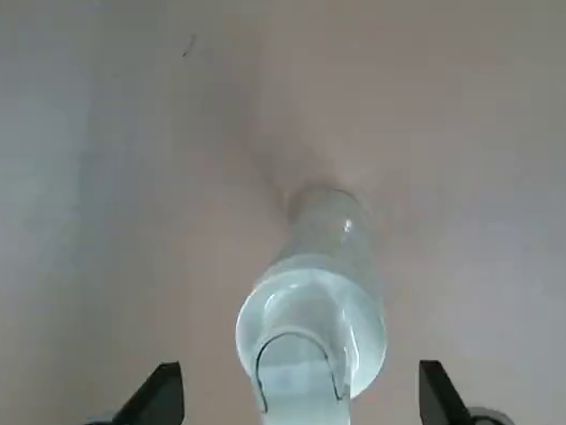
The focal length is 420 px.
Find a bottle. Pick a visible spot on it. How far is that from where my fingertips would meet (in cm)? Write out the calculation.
Where the fingertips would meet: at (304, 365), depth ≈ 15.6 cm
Bottle: at (310, 328), depth ≈ 13.7 cm
Ahead = object depth − fingertip depth = 13.7 − 15.6 = -1.9 cm
Right of the fingertips ≈ 0.3 cm
Down from the fingertips ≈ -1.9 cm
Total distance = √(ahead² + right² + down²) = √((-1.9)² + 0.3² + (-1.9)²) = 2.7 cm
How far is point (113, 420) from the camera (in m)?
0.108
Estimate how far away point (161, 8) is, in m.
0.348
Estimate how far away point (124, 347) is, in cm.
41.9
